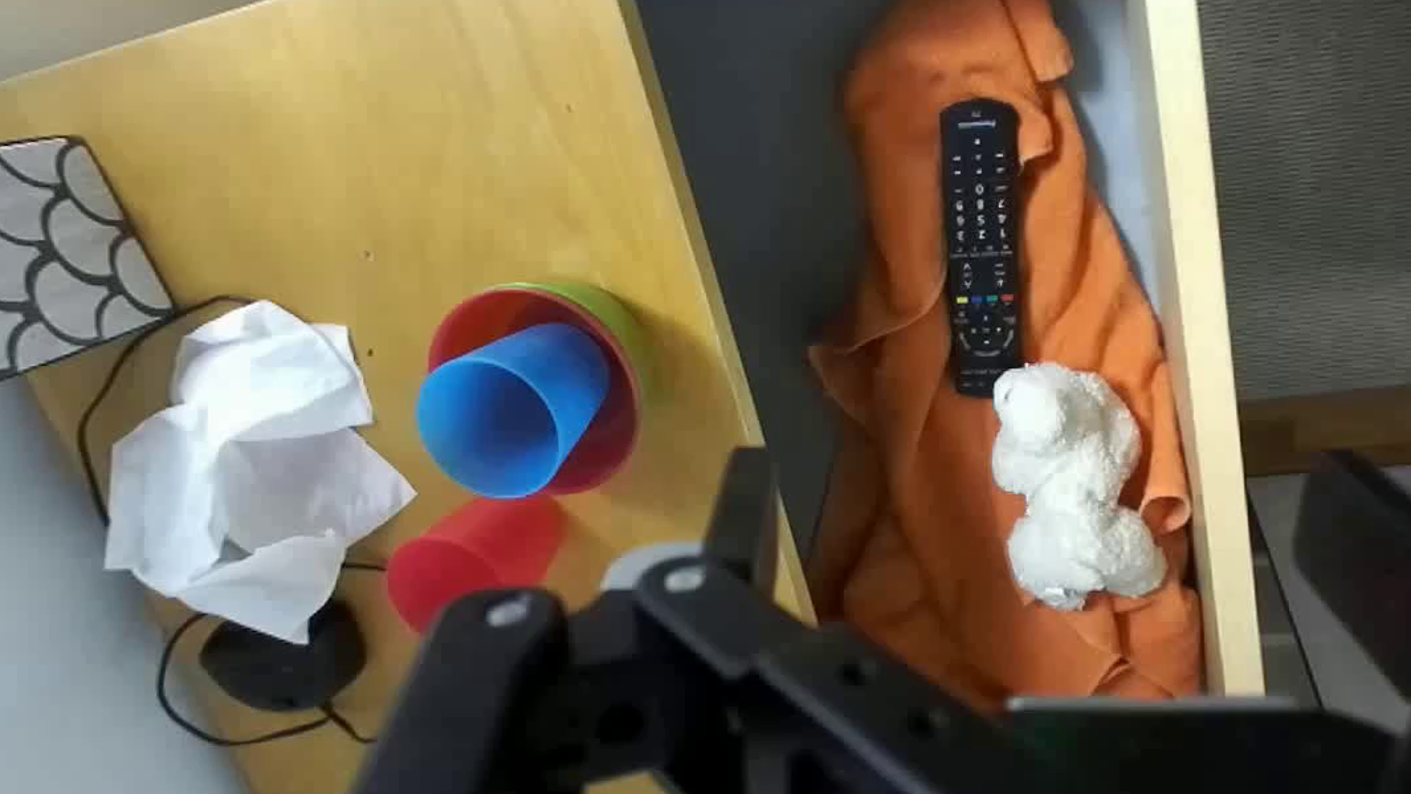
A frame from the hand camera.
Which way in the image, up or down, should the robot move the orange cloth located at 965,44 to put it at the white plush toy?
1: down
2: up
1
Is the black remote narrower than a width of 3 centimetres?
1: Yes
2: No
2
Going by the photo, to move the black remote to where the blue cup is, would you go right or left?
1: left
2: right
1
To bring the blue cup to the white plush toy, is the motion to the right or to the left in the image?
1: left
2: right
2
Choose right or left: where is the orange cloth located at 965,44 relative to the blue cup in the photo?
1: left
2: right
2
